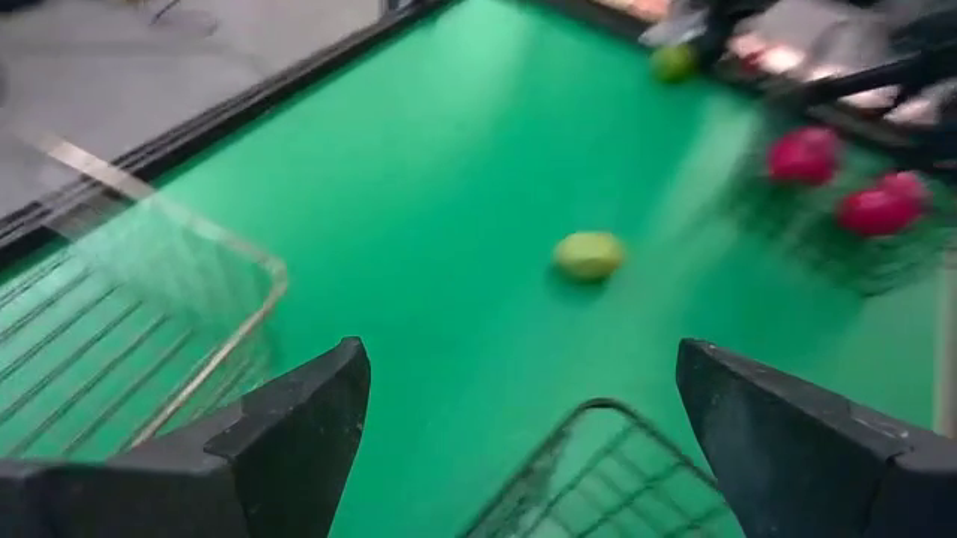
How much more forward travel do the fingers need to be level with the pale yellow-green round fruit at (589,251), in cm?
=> 31.2
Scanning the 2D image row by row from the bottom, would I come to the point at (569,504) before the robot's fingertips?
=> yes
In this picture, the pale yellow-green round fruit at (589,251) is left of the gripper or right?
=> right
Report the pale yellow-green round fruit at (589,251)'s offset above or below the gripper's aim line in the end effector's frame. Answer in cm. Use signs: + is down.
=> 7.3
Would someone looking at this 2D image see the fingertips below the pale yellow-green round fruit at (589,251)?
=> yes
